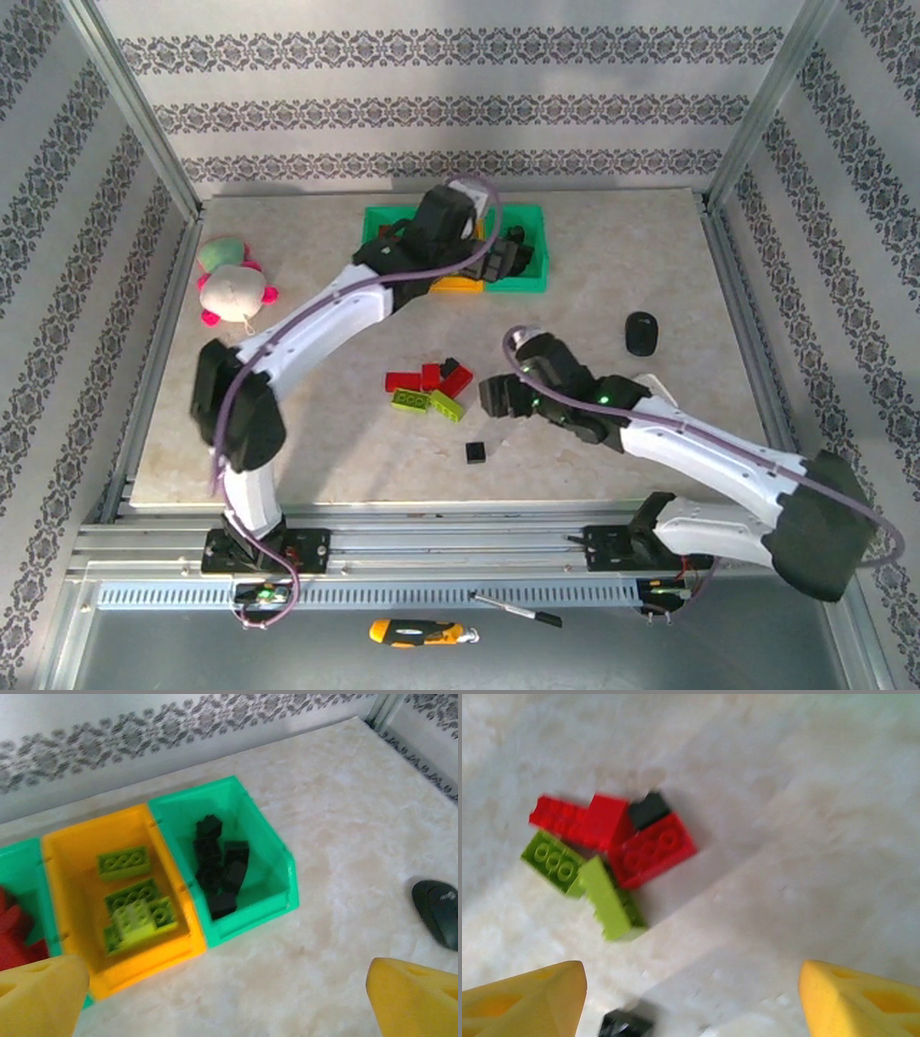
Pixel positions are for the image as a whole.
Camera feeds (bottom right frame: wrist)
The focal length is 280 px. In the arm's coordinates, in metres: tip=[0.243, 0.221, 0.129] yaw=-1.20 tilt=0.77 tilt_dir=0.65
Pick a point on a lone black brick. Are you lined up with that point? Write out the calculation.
Lone black brick: at (625, 1025)
Where the gripper would land if lowered straight down: (734, 961)
Offset right in the picture ≈ -0.074 m
Offset up in the picture ≈ -0.041 m
Picture right, in the arm's axes = (cos(yaw), sin(yaw)) = (cos(-1.20), sin(-1.20)) = (0.362, -0.932)
Picture up, in the arm's axes = (-sin(yaw), cos(yaw)) = (0.932, 0.362)
Move = offset right × picture right + offset up × picture up = -0.074 × (0.362, -0.932) + (-0.041) × (0.932, 0.362) = (-0.065, 0.054) m
Target = tip + move = (0.243, 0.221) + (-0.065, 0.054) = (0.178, 0.275) m
Length of the move = √((-0.065)² + 0.054²) = 0.085 m
Lined up (within 0.02 m)? 0.085 ≥ 0.02, so no
